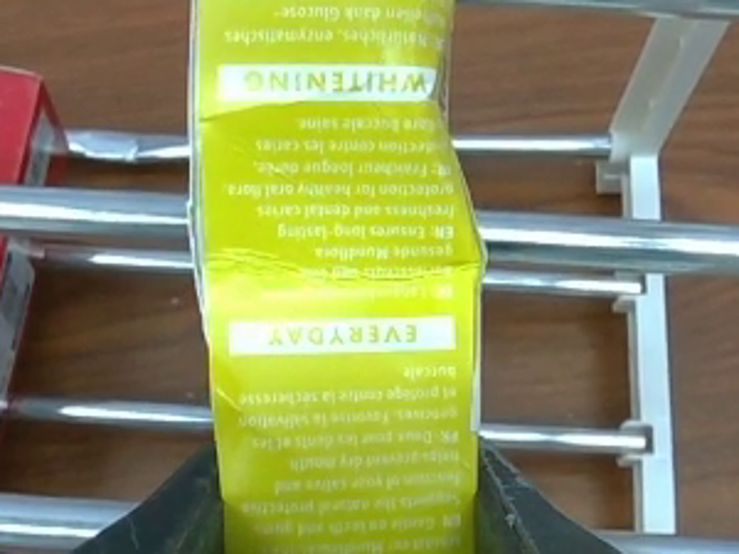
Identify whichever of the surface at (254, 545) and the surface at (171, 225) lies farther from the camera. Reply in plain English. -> That would be the surface at (171, 225).
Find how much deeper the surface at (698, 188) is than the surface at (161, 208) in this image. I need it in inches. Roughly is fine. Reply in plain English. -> That's about 9 inches.
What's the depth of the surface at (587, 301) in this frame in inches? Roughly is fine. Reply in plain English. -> I'd estimate 15 inches.
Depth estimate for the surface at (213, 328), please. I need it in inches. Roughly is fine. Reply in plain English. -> Looks like 5 inches.
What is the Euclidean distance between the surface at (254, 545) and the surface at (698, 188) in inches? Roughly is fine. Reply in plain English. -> Around 13 inches.
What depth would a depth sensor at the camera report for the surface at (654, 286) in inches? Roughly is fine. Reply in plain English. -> It's roughly 14 inches from the lens.
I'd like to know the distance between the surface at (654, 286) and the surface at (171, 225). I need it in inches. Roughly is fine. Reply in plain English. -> Around 9 inches.
